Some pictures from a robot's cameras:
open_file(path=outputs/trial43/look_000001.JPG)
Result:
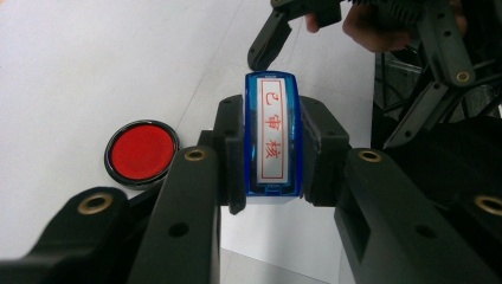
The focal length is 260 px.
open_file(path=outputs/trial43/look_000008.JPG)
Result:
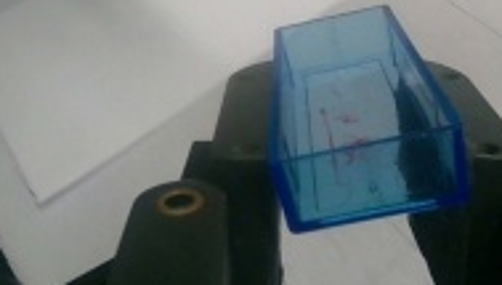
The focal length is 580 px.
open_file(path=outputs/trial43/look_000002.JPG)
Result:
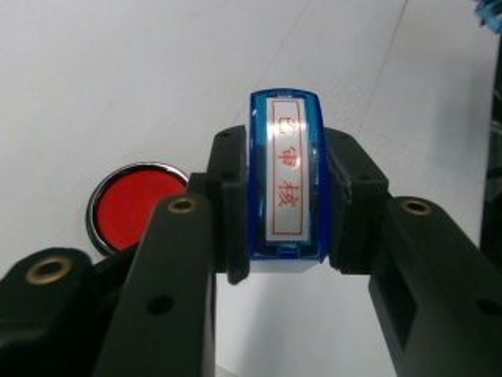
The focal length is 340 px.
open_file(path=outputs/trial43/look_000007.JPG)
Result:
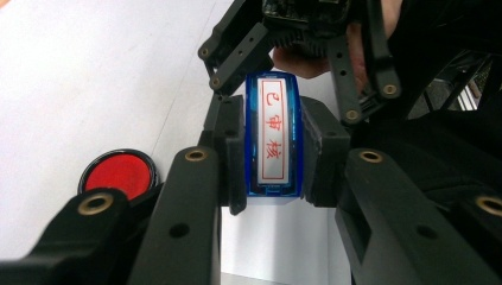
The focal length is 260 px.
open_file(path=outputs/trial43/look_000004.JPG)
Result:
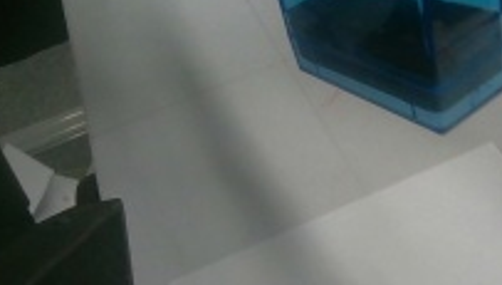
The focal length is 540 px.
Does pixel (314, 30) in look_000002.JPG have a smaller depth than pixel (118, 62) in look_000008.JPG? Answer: Nope
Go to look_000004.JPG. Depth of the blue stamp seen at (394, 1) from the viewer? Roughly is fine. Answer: About 0.09 metres
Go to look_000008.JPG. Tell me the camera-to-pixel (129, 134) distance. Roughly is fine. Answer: About 0.23 metres
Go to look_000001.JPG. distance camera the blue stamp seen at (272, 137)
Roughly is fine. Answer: About 0.10 metres
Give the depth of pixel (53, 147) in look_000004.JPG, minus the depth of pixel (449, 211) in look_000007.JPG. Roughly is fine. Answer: 1.17 metres
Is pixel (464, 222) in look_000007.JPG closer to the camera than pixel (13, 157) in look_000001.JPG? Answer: Yep
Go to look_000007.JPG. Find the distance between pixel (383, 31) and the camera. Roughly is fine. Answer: About 0.13 metres
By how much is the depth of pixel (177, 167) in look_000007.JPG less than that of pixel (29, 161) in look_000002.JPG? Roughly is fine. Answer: 0.15 metres
